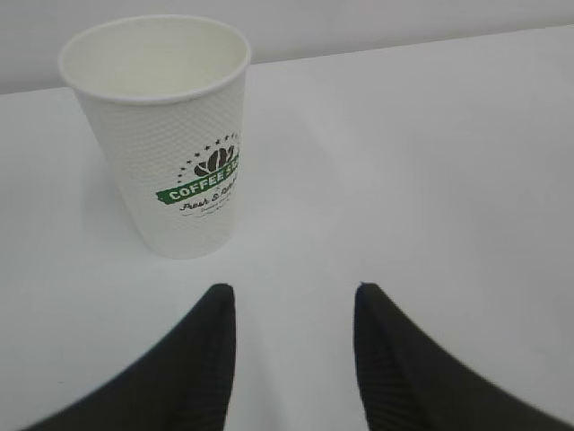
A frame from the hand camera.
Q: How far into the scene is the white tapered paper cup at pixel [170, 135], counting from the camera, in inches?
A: 7.3 inches
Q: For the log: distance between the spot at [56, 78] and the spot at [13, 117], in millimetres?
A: 51 millimetres
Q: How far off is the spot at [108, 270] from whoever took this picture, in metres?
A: 0.261 metres
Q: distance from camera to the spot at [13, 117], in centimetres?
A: 38.5 centimetres
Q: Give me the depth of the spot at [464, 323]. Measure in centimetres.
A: 23.6 centimetres
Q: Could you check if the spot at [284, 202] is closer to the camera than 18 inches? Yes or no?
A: Yes
